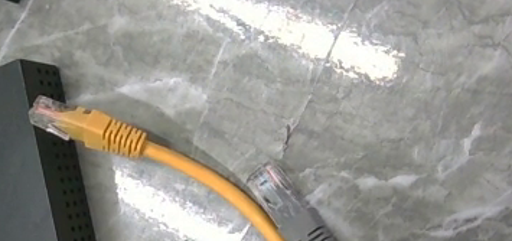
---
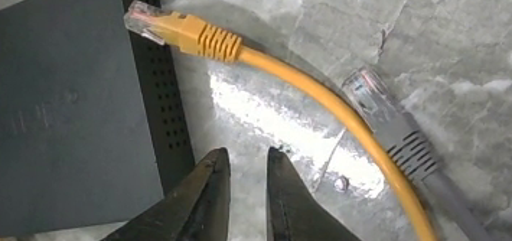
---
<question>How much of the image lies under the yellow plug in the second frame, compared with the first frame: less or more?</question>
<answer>more</answer>
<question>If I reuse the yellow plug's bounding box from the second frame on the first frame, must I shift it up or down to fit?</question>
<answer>down</answer>
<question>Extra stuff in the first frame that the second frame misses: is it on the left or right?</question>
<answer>right</answer>
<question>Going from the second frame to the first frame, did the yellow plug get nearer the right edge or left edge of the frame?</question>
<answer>left edge</answer>
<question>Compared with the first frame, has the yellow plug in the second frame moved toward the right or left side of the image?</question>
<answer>right</answer>
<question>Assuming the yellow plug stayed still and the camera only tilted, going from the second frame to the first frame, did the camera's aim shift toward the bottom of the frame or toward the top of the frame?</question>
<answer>toward the top of the frame</answer>
